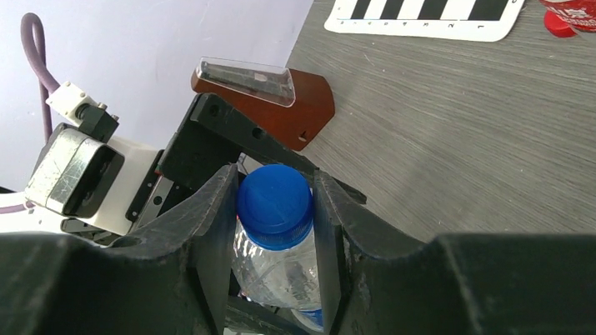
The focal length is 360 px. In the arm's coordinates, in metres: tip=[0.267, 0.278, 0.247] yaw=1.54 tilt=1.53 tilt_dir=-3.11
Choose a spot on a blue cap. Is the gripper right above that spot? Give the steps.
Blue cap: pixel (273, 201)
Where the gripper would land: (554, 263)
Error right in the image ≈ 0.008 m (as if seen from straight overhead; perspective puts the point's pixel left of the landing spot)
Error up in the image ≈ -0.016 m (as if seen from straight overhead; perspective puts the point's pixel above the landing spot)
Image right, in the arm's axes = (cos(yaw), sin(yaw)) = (cos(1.54), sin(1.54)) = (0.031, 1.000)
Image up, in the arm's axes = (-sin(yaw), cos(yaw)) = (-1.000, 0.031)
Move = error right × image right + error up × image up = 0.008 × (0.031, 1.000) + (-0.016) × (-1.000, 0.031) = (0.016, 0.008) m
New position = tip + move = (0.267, 0.278) + (0.016, 0.008) = (0.283, 0.286) m
Distance to move = √(0.016² + 0.008²) = 0.018 m
Lined up (within 0.02 m)? 0.018 < 0.02, so yes
